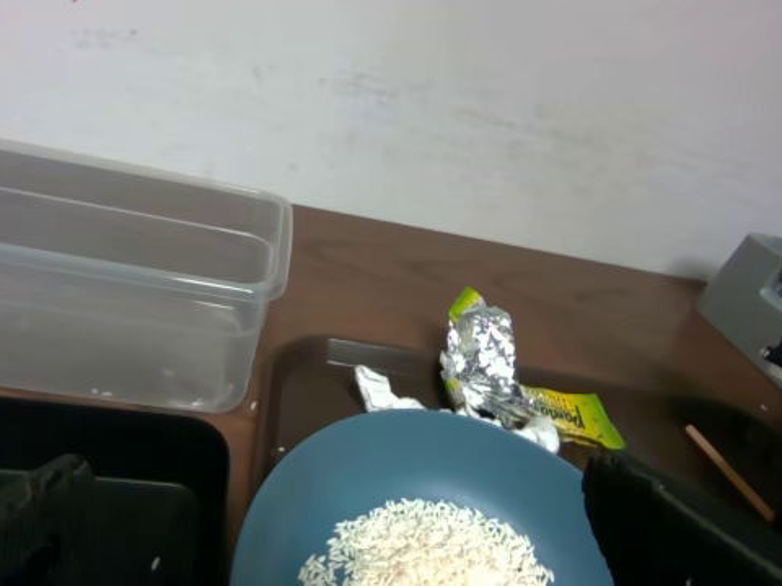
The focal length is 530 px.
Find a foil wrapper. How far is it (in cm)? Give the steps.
Location: (481, 380)
Edges: (444, 371), (514, 350)
Span in pixels = sqrt((514 - 444)**2 + (371 - 350)**2) = 73 px
True span ~ 5.2 cm
Distance from the camera = focal length * true span / span in pixels = 530 * 5.2 / 73 = 37.8 cm
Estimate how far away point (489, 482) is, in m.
0.290
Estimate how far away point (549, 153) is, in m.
0.603
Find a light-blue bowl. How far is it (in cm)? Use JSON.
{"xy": [390, 454], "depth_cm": 28.6}
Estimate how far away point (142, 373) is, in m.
0.299
